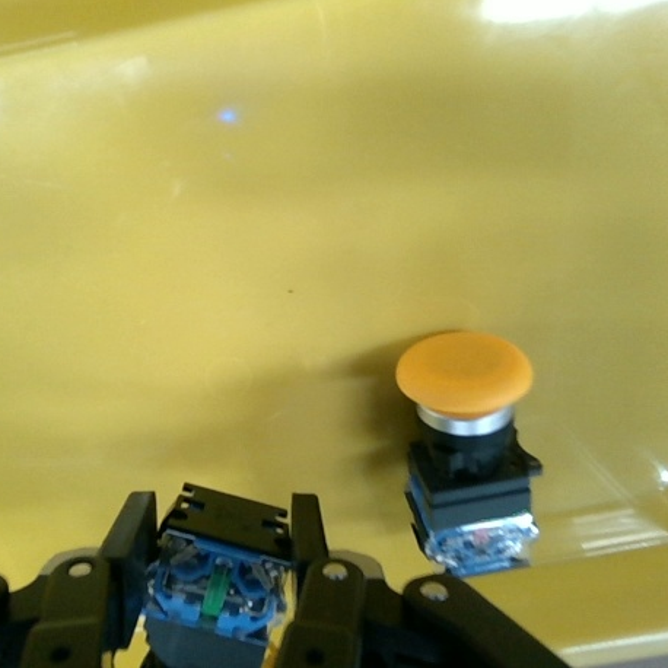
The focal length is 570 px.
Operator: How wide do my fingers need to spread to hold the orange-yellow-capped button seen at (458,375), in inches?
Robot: 1.5 in.
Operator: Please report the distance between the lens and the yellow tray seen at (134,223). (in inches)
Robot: 6.8 in.
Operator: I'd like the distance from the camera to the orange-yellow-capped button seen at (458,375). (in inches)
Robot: 6.8 in.
